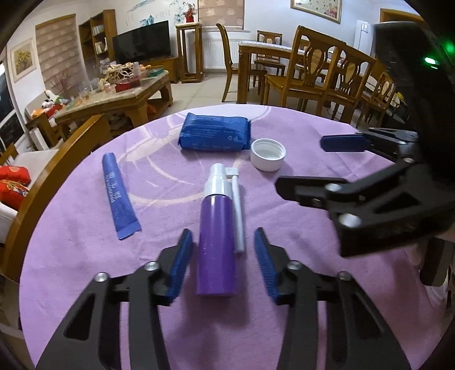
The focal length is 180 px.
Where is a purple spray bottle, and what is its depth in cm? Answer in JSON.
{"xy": [217, 279], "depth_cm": 9.5}
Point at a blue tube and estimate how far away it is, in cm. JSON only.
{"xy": [125, 220], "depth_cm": 14.3}
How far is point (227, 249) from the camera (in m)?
0.11
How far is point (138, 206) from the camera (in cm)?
15.5
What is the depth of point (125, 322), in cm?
8.8
